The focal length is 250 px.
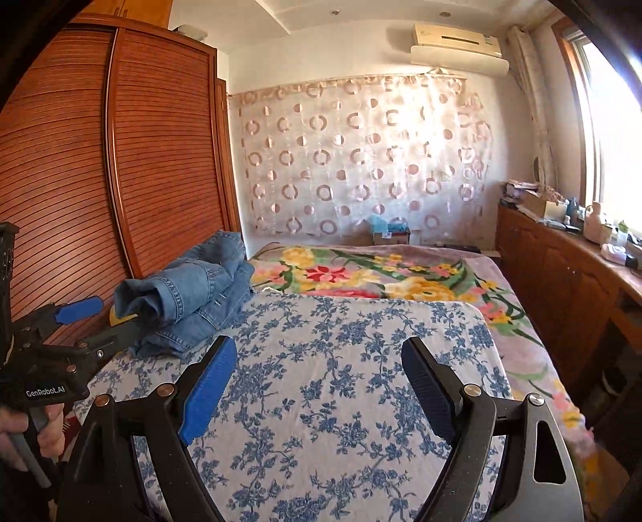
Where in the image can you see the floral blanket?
(381, 277)

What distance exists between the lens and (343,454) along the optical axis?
202 mm

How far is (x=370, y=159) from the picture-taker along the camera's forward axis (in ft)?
5.440

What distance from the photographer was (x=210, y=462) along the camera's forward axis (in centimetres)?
18.8

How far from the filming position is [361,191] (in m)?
1.771

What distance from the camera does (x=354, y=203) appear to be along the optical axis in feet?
5.968

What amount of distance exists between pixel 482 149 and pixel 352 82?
3.928 feet

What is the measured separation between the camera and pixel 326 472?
18.4 centimetres

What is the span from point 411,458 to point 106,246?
94.0 centimetres

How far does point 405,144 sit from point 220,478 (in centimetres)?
200.7

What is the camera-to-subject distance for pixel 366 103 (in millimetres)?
1469

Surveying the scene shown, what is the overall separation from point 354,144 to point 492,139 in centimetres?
124.8

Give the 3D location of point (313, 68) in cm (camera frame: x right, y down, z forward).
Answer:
(-2.8, -159.3, 138.4)

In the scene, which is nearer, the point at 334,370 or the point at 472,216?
the point at 334,370

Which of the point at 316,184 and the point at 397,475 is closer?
the point at 397,475

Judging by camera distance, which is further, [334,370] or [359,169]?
[359,169]

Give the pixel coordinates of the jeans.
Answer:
(189,297)

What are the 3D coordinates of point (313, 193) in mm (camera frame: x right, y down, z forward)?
(-25, -639, 1814)

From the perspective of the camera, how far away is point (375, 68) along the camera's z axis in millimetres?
1336
